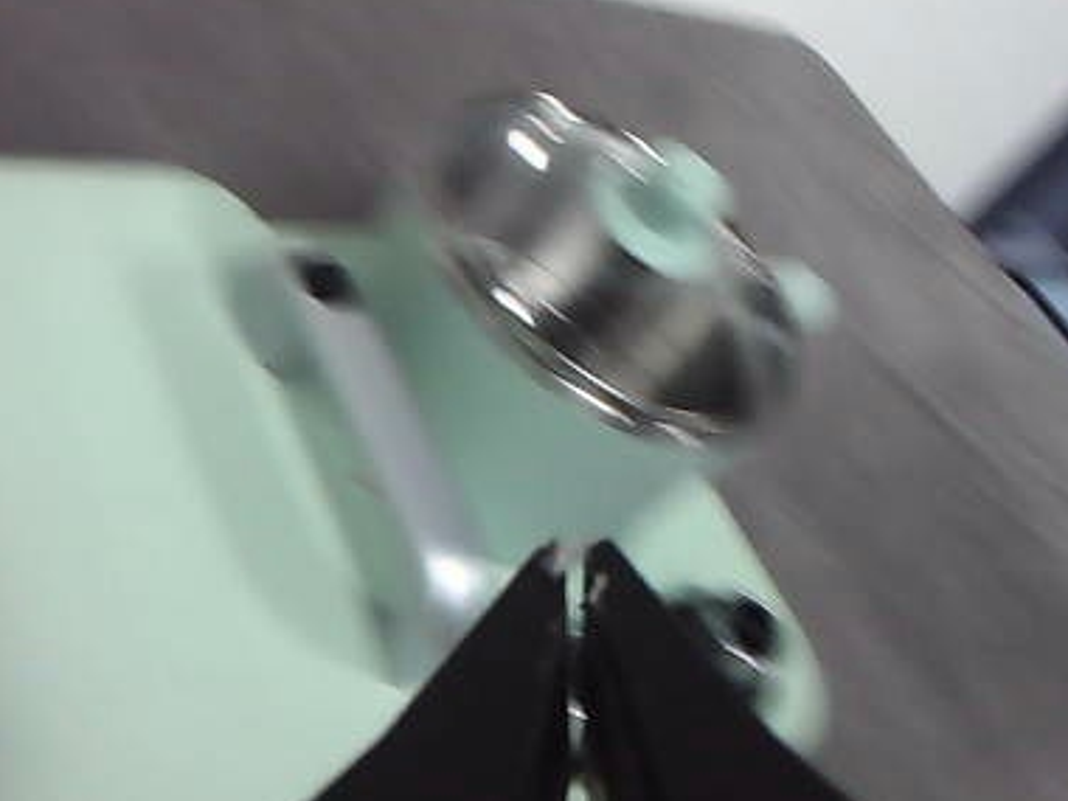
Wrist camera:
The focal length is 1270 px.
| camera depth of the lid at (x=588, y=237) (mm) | 447 |
